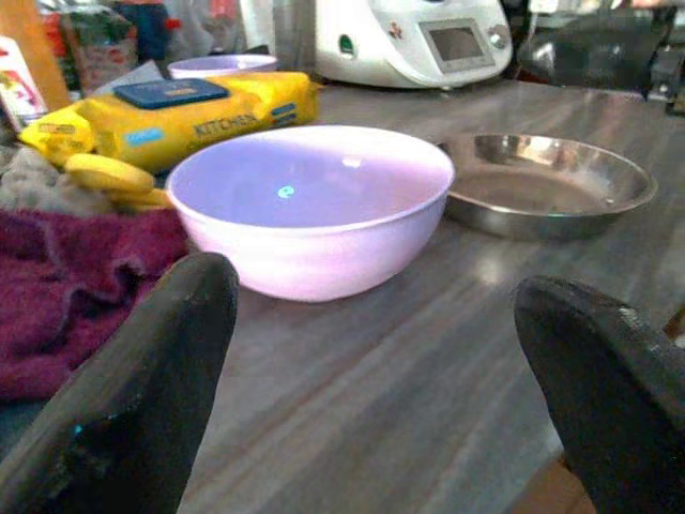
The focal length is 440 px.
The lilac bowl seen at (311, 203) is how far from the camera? Close to 10.3 in.
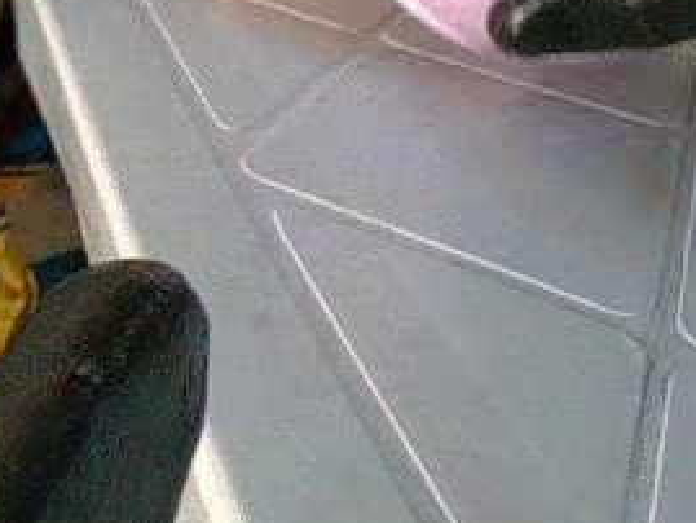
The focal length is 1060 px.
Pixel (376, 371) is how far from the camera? Close to 7.4 in.
